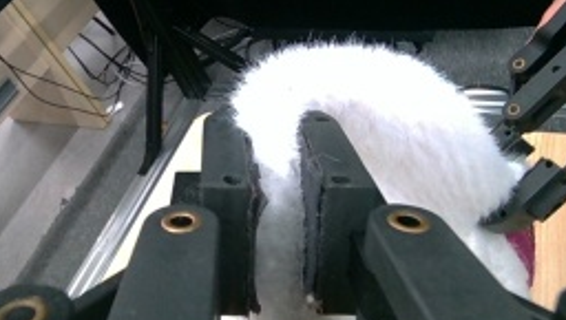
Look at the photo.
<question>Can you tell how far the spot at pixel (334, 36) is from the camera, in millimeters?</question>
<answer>1547 mm</answer>
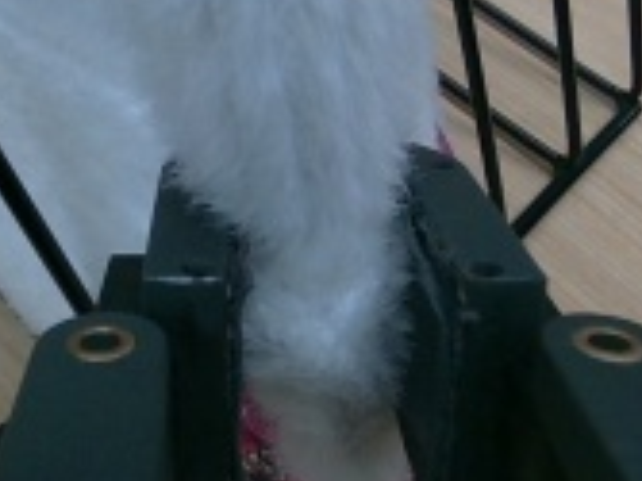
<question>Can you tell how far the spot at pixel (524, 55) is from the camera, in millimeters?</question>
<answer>243 mm</answer>
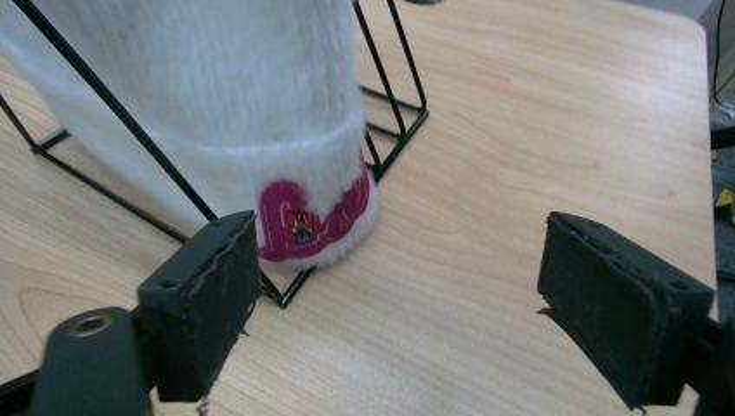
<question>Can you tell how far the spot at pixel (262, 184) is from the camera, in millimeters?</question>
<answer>147 mm</answer>
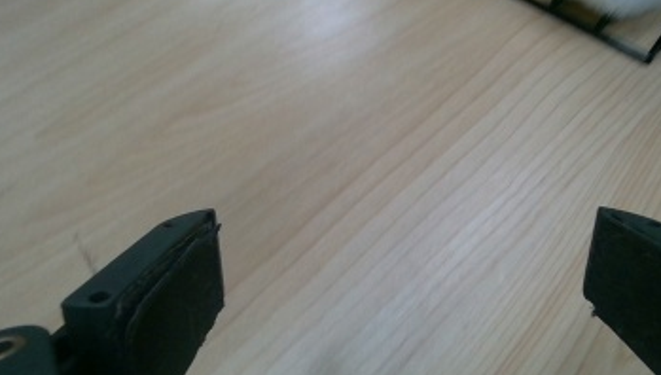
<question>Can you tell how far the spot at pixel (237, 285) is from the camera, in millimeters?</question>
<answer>180 mm</answer>
